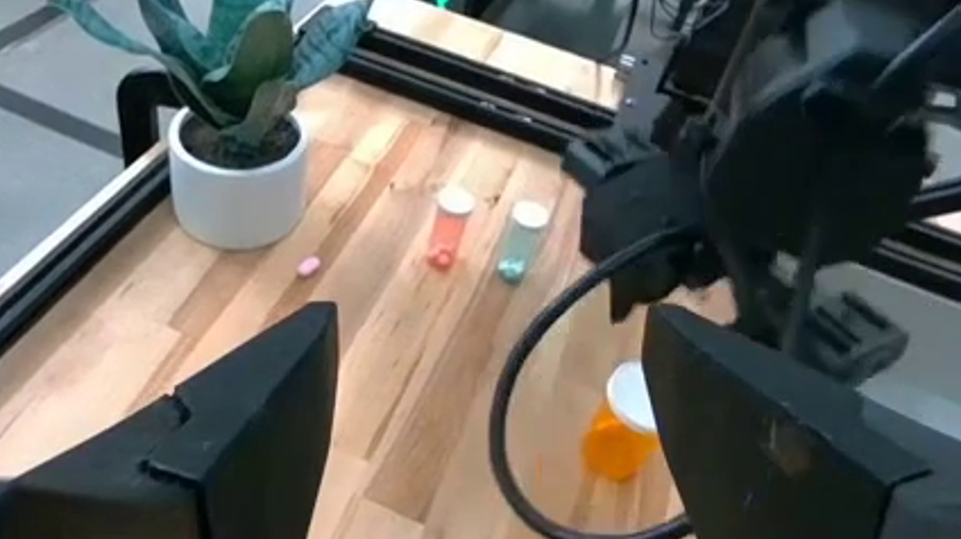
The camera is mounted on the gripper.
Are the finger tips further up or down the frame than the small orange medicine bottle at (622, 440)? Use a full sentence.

The finger tips are further up in the frame.

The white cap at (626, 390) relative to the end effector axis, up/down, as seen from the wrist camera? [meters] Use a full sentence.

In the gripper's own frame, the white cap at (626, 390)'s up/down displacement from the approach line is 0.194 metres down.

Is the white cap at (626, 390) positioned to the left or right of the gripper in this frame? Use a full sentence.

Relative to the gripper, the white cap at (626, 390) is on the right.

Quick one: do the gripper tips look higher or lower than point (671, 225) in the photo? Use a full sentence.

The gripper tips are lower in the photo.

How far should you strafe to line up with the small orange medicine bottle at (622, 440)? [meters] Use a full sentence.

Seen from the wrist camera, the small orange medicine bottle at (622, 440) is offset from the fingertips by 0.099 metres to the right.

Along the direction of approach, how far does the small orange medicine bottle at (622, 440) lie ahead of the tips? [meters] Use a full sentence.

In the pointing direction, the distance still to close between the jaws and the small orange medicine bottle at (622, 440) is 0.268 metres.

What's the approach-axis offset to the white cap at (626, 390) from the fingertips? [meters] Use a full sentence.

For the fingertips to be even with the white cap at (626, 390), the arm must advance 0.278 metres.

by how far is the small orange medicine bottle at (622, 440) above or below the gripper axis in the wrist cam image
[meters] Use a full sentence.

According to the wrist camera, the small orange medicine bottle at (622, 440) sits relative to the claw's center line at 0.222 metres down.

